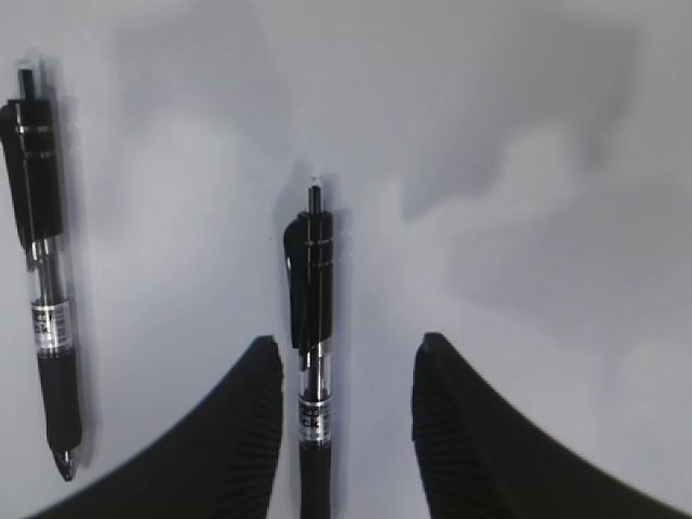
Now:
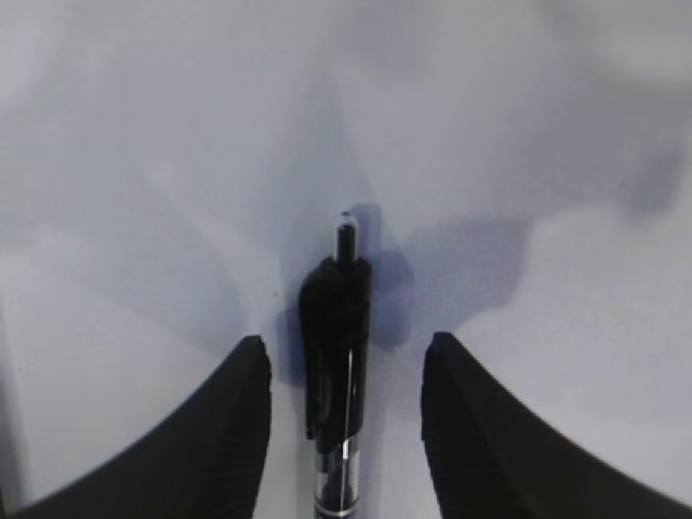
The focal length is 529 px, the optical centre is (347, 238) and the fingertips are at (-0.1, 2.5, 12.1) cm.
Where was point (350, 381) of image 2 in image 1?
[321, 297]
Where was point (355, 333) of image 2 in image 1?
[323, 262]
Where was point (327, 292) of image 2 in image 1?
[302, 231]
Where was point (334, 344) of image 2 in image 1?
[309, 269]
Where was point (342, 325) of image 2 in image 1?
[314, 256]
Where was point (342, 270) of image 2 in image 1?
[312, 217]
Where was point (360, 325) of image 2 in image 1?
[326, 257]
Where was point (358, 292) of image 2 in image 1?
[324, 233]
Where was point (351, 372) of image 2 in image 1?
[322, 290]
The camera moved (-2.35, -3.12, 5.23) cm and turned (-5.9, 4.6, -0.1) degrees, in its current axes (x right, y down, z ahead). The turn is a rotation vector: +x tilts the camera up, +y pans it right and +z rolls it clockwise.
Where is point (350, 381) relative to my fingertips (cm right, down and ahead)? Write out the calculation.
Match in image 1: (321, 297)
Lens distortion: small
Corrected for the turn = (321, 297) rotated by (5.9, -4.6, 0.1) degrees = (278, 242)
Parallax in y = 242 − 381 = -139 px
Pixels from centre = 242 − 238 = 4 px
Depth = (focal length × move down − pixels from centre × move ahead) ÷ parallax = (529 × (-3.12) − 4 × 5.23) ÷ (-139) = (-1650.48 − 20.92) ÷ (-139) = -1671.4 ÷ (-139) = 12.0 cm
Right of the camera = (x − centre x) × depth ÷ focal length = (350 − 347) × 12.0 ÷ 529 = 0.1 cm
Down from the camera = (y − centre y) × depth ÷ focal length = (381 − 238) × 12.0 ÷ 529 = 3.2 cm
From the fingertips = (right, down, depth) − fingertips = (0.1, 3.2, 12.0) − (-0.1, 2.5, 12.1) = (0.2, 0.7, -0.1) cm
Would closing now pinch that exact spot? yes
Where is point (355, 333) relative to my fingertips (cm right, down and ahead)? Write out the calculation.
Match in image 1: (323, 262)
Lens distortion: small
Corrected for the turn = (323, 262) rotated by (5.9, -4.6, 0.1) degrees = (280, 207)
Parallax in y = 207 − 333 = -126 px
Pixels from centre = 207 − 238 = -31 px
Depth = (focal length × move down − pixels from centre × move ahead) ÷ parallax = (529 × (-3.12) − (-31) × 5.23) ÷ (-126) = (-1650.48 − (-162.13)) ÷ (-126) = -1488.35 ÷ (-126) = 11.8 cm
Right of the camera = (x − centre x) × depth ÷ focal length = (355 − 347) × 11.8 ÷ 529 = 0.2 cm
Down from the camera = (y − centre y) × depth ÷ focal length = (333 − 238) × 11.8 ÷ 529 = 2.1 cm
From the fingertips = (right, down, depth) − fingertips = (0.2, 2.1, 11.8) − (-0.1, 2.5, 12.1) = (0.3, -0.4, -0.3) cm
Would closing now pinch that exact spot? yes
